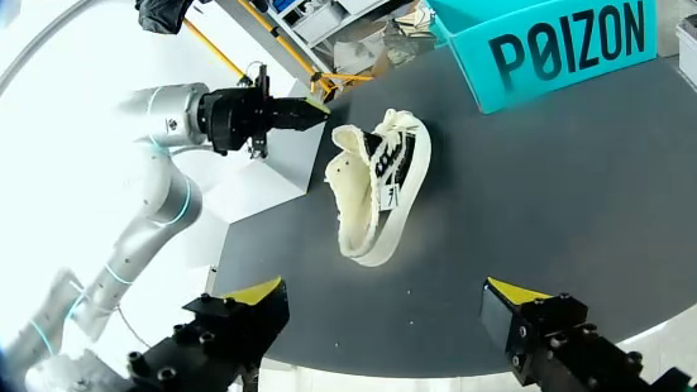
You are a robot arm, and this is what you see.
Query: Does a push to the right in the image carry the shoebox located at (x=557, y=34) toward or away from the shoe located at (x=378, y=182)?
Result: away from
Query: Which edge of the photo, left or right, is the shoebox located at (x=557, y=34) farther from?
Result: left
